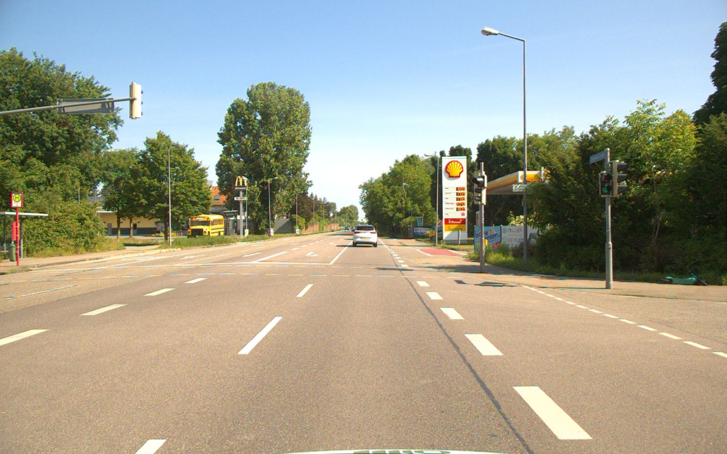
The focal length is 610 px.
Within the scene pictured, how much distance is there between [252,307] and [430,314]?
340 cm

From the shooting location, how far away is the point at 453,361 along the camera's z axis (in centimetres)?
692

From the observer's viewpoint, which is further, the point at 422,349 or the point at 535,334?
the point at 535,334

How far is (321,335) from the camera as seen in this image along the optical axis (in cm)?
852

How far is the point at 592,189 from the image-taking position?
2083 centimetres

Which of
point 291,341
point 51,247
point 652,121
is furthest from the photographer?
point 51,247

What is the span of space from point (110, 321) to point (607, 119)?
17040 mm

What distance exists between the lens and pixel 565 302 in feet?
41.7

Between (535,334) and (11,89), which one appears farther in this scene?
(11,89)

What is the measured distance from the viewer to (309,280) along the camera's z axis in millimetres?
17292

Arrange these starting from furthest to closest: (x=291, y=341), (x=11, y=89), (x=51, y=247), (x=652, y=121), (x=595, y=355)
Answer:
(x=11, y=89) → (x=51, y=247) → (x=652, y=121) → (x=291, y=341) → (x=595, y=355)

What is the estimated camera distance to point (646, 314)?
1078cm

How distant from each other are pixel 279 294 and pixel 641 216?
14.4 meters

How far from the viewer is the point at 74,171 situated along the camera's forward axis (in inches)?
1940

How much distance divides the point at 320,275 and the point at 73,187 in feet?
120

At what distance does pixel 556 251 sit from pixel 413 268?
17.3 ft

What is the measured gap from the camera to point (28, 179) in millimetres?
39794

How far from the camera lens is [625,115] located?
20.2 meters

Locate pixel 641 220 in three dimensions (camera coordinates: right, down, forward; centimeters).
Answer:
(942, -8, 2113)

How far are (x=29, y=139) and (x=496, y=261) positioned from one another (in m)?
36.4

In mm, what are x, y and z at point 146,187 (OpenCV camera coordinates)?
(-19693, -3063, 54035)

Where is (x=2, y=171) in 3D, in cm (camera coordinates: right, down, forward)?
(-2234, -300, 3717)

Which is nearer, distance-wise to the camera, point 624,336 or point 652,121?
point 624,336
